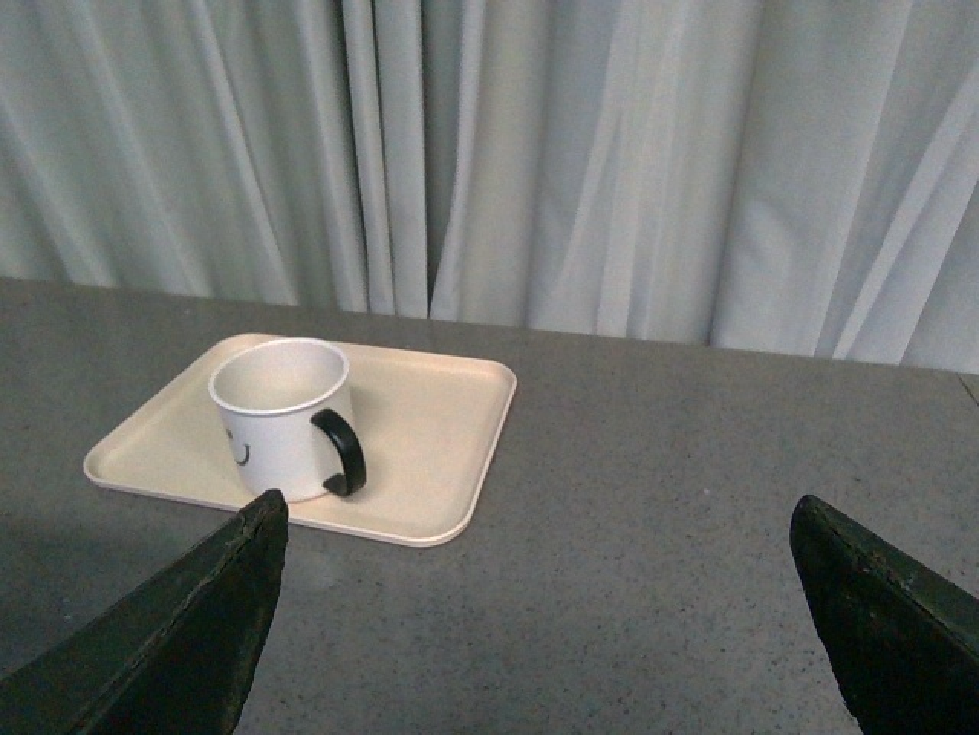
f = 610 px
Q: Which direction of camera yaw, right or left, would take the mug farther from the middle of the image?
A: right
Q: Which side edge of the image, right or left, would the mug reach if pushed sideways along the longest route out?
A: right
